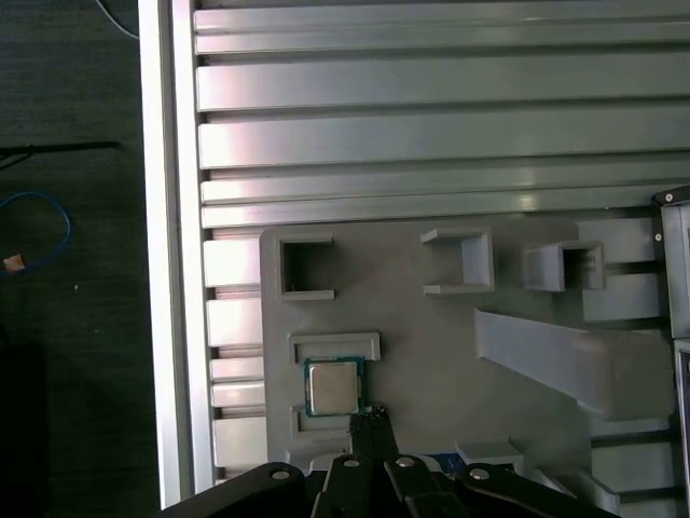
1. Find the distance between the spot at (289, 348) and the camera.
Along the camera's viewing axis, the spot at (289, 348) is 27.0cm out.
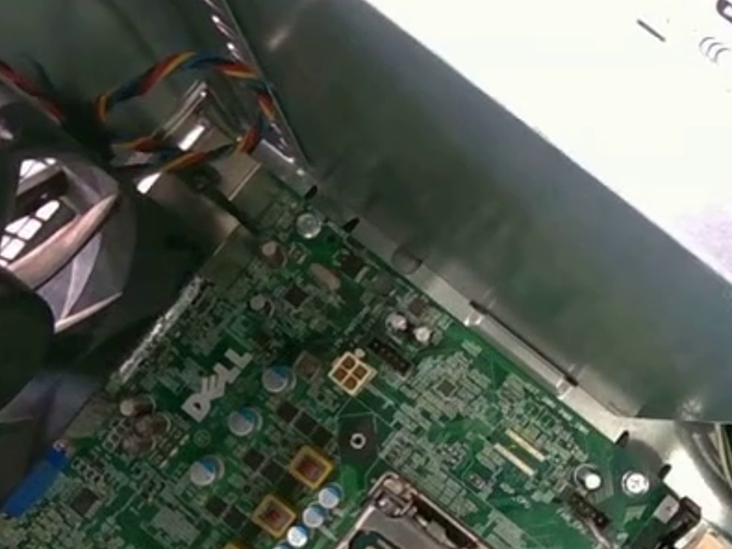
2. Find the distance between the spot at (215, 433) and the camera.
Along the camera's viewing axis, the spot at (215, 433) is 23.5cm out.
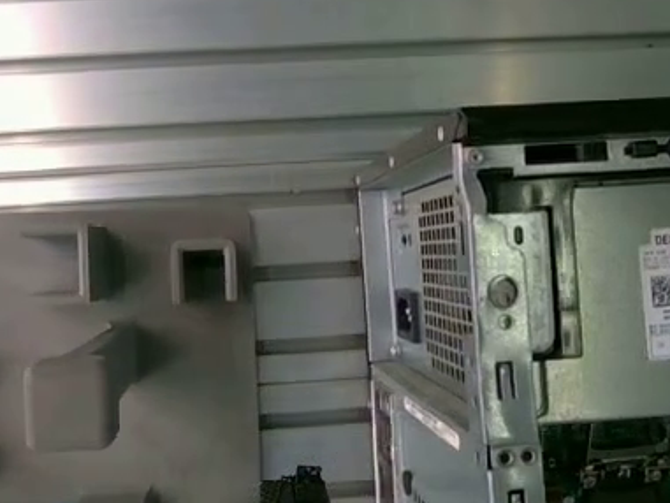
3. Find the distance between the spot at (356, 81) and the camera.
Along the camera's viewing axis, the spot at (356, 81) is 38.8cm out.
